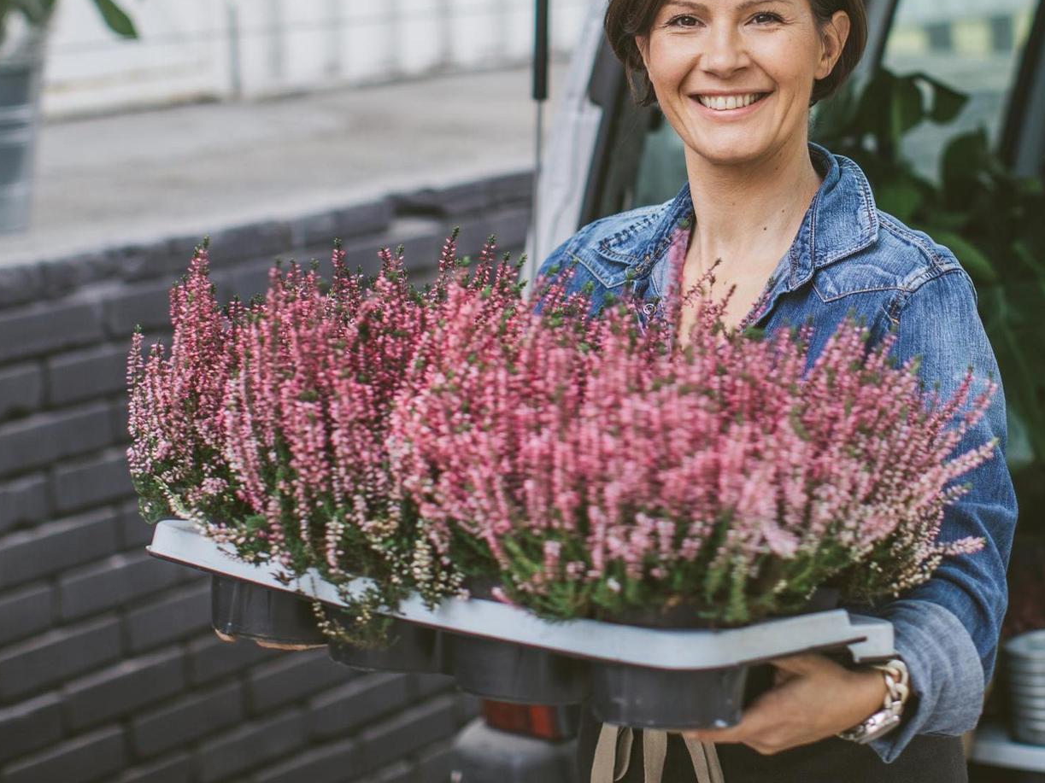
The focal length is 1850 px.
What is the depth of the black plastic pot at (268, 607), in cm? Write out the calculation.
Endpoints: (210, 610), (325, 637)
Actual size: about 10.2 cm
Size in pixels = sqrt((325 - 210)^2 + (637 - 610)^2) = 118 px
Depth = focal length * actual size / size in pixels = 1850 * 10.2 / 118 = 159.9 cm
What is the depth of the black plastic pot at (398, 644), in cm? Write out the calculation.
Endpoints: (329, 644), (444, 647)
Actual size: about 9.5 cm
Size in pixels = sqrt((444 - 329)^2 + (647 - 644)^2) = 115 px
Depth = focal length * actual size / size in pixels = 1850 * 9.5 / 115 = 152.8 cm
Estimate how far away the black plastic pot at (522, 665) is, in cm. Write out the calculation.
Endpoints: (449, 659), (585, 684)
Actual size: about 11.0 cm
Size in pixels = sqrt((585 - 449)^2 + (684 - 659)^2) = 138 px
Depth = focal length * actual size / size in pixels = 1850 * 11.0 / 138 = 147.5 cm
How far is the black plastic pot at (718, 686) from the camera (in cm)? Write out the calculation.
Endpoints: (590, 713), (837, 594)
Actual size: about 20.6 cm
Size in pixels = sqrt((837 - 590)^2 + (713 - 594)^2) = 274 px
Depth = focal length * actual size / size in pixels = 1850 * 20.6 / 274 = 139.1 cm
